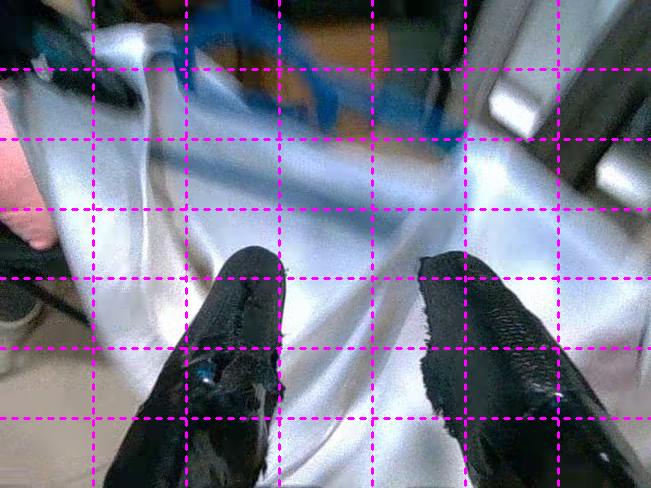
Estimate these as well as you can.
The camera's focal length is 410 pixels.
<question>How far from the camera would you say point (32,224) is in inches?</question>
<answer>Looking through the camera, point (32,224) is about 28.1 inches away.</answer>
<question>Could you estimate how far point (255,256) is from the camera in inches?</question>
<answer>The distance from the camera to point (255,256) is 3.6 inches.</answer>
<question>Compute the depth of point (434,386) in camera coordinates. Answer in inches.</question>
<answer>The depth of point (434,386) is 3.2 inches.</answer>
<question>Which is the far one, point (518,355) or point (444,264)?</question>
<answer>Given point (518,355) and point (444,264), the farther one from the lens is point (444,264).</answer>
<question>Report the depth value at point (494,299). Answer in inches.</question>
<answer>The depth at point (494,299) is 2.8 inches.</answer>
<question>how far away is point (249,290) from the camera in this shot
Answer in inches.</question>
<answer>Seen from the camera, point (249,290) lies at a depth of 3.0 inches.</answer>
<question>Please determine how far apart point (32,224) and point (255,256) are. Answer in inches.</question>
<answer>As the crow flies, point (32,224) to point (255,256) is 31.5 inches.</answer>
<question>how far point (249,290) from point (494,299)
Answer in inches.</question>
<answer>The distance from point (249,290) to point (494,299) is 1.7 inches.</answer>
